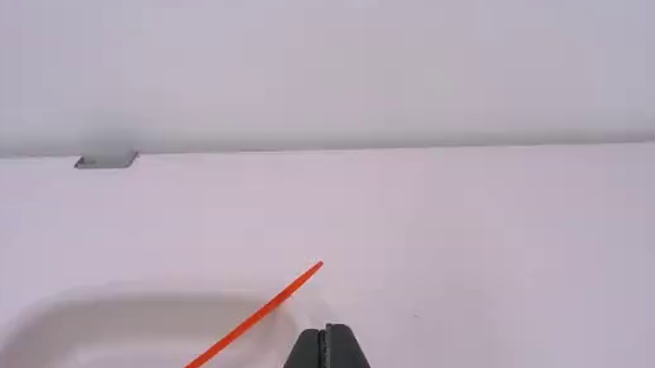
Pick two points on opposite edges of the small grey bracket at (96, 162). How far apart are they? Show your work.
True size: about 6.9 cm
Edge pixels: (75, 164), (134, 159)
Apparent size = sqrt((134 - 75)^2 + (164 - 159)^2) = 59 px
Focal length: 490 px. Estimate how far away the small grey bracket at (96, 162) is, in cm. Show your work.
Depth = focal length * true size / apparent size = 490 * 6.9 / 59 = 57.3 cm
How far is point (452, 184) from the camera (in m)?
0.52
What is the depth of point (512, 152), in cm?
57.4
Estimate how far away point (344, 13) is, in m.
0.53
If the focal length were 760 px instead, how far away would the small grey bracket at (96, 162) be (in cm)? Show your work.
Depth = focal length * true size / apparent size = 760 * 6.9 / 59 = 88.9 cm
